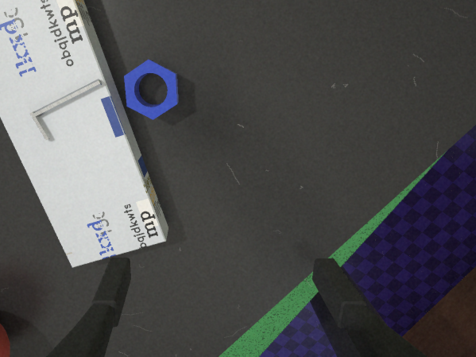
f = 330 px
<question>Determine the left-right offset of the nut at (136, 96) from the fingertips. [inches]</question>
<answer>1.8 in left</answer>
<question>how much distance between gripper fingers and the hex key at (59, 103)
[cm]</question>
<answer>14.7 cm</answer>
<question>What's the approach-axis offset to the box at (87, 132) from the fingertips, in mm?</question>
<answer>111 mm</answer>
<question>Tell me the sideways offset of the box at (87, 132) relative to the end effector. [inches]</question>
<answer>3.0 in left</answer>
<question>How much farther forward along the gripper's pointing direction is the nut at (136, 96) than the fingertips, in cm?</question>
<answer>11.8 cm</answer>
